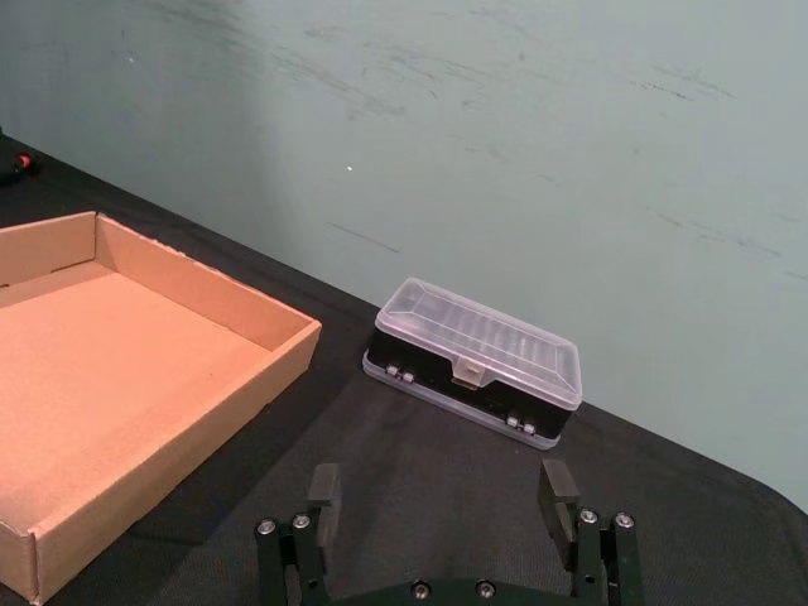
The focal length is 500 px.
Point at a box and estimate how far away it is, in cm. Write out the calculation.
Location: (458, 354)
Edges: (377, 320), (578, 405)
Apparent span = √((578 − 377)² + (405 − 320)²) = 218 px
Physical span ≈ 15.3 cm
Depth = focal length × physical span / apparent span = 500 × 15.3 / 218 = 35.1 cm
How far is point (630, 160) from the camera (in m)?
0.595
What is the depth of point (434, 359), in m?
0.357
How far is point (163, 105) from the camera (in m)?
0.792
